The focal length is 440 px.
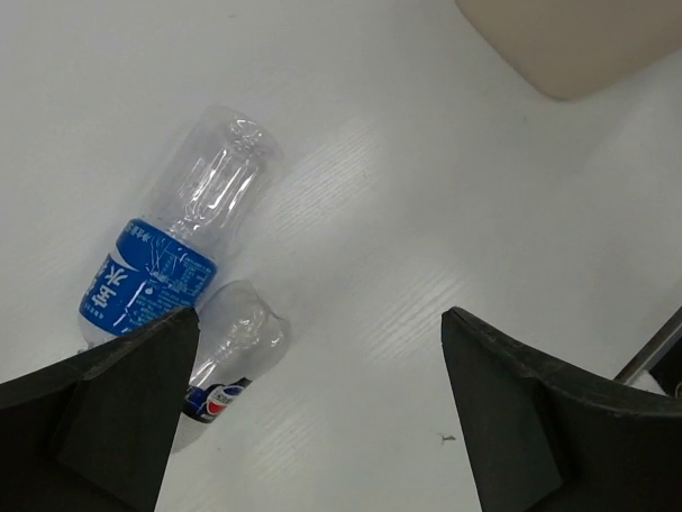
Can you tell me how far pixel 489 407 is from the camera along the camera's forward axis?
0.101m

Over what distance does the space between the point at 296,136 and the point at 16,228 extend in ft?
0.690

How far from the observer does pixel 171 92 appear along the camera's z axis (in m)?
0.331

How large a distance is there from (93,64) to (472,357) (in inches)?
13.51

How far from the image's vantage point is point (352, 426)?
341 mm

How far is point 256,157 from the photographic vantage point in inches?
13.41

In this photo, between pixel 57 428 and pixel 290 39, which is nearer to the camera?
pixel 57 428

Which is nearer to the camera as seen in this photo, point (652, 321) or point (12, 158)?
point (12, 158)

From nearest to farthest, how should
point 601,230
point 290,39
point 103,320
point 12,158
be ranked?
point 103,320 < point 12,158 < point 290,39 < point 601,230

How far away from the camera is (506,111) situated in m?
0.393

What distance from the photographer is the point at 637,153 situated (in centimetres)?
42.0

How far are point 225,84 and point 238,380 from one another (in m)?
0.223

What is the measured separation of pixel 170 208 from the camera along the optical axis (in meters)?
0.323

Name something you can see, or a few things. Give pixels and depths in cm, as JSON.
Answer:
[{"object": "bin", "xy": [570, 30], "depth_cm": 33.7}]

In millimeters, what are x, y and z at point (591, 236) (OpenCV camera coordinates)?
(229, -18, 402)

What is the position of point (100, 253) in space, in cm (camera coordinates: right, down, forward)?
(-17.2, -0.2, 31.1)

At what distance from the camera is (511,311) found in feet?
1.242

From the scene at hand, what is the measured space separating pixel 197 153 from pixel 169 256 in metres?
0.099
